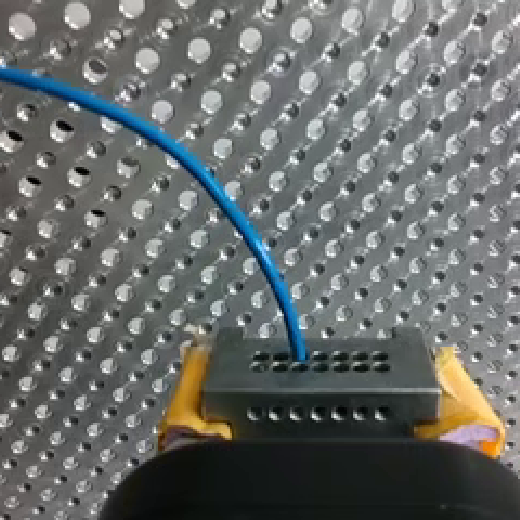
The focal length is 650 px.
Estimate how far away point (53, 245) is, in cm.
28.6
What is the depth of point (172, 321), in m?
0.32
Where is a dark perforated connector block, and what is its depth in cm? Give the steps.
Position in the image: (360, 393)
Edges: (206, 383), (436, 383)
Span in the image = 436 − 206 = 230 px
Real span ≈ 4.0 cm
Depth = focal length × real span / span in the image = 650 × 4.0 / 230 = 11.3 cm
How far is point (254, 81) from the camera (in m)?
0.26
